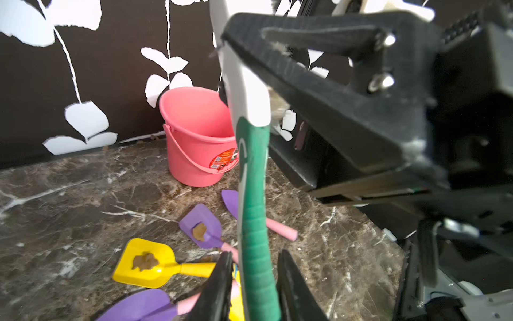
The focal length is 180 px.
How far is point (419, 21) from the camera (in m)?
0.071
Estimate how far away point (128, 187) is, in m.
0.416
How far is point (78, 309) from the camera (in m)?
0.262
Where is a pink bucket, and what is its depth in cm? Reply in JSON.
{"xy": [202, 145], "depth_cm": 36.5}
